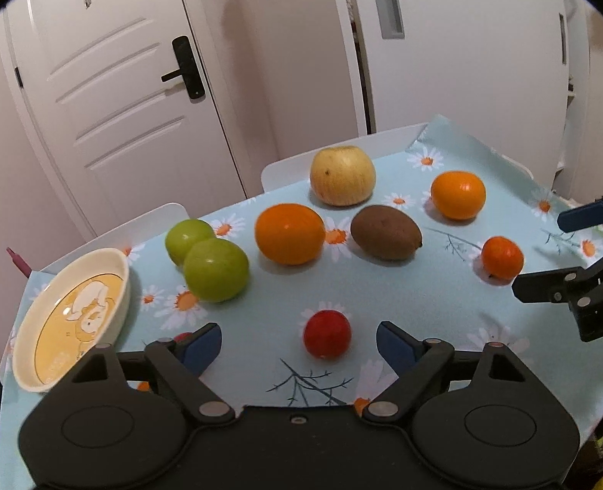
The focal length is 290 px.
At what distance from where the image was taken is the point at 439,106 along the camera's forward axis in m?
0.454

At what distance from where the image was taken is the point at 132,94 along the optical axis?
0.873m

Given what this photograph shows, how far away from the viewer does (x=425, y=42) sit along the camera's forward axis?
0.370 m

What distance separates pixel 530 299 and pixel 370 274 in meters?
0.131

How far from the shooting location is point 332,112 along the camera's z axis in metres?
0.504

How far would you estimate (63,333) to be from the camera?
236 mm

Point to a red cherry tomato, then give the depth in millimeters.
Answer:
(327, 334), 170 millimeters

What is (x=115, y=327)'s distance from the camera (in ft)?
0.688

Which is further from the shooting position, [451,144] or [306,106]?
[306,106]

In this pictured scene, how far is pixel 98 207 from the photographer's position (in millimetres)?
1063

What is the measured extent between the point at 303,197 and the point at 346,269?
0.132 metres

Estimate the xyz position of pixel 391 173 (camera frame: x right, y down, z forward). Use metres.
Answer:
(0.118, -0.094, 0.355)

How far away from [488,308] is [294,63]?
2.093ft

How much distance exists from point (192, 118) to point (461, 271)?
1.129 m

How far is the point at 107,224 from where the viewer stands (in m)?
1.122

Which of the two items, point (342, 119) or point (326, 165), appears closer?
point (326, 165)

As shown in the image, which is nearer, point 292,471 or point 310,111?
point 292,471

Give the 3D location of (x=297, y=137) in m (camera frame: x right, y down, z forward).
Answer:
(-0.013, -0.331, 0.835)
